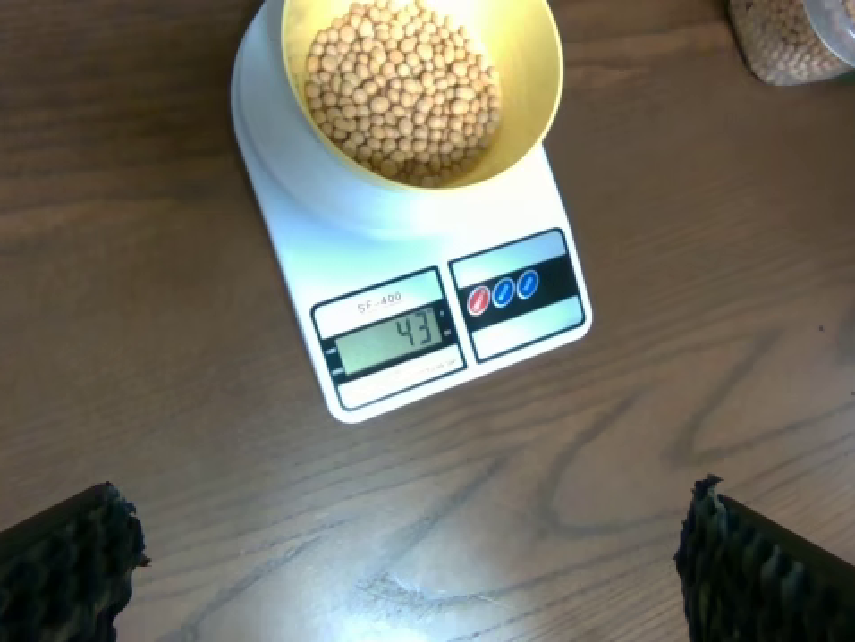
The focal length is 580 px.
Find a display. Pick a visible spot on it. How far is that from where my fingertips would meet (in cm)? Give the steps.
Where the fingertips would meet: at (408, 528), depth: about 9.5 cm
Display: at (406, 333), depth: about 29.2 cm
Ahead = object depth - fingertip depth = 29.2 - 9.5 = 19.7 cm
Right of the fingertips: about -0.3 cm
Down from the fingertips: about -2.8 cm
Distance = sqrt(ahead^2 + right^2 + down^2) = sqrt(19.7^2 + (-0.3)^2 + (-2.8)^2) = 19.9 cm
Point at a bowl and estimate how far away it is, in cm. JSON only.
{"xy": [523, 36], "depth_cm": 26.3}
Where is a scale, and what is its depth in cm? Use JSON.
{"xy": [435, 303], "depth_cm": 29.4}
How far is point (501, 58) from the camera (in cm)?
27.8
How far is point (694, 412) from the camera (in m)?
0.35
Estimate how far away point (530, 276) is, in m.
0.31
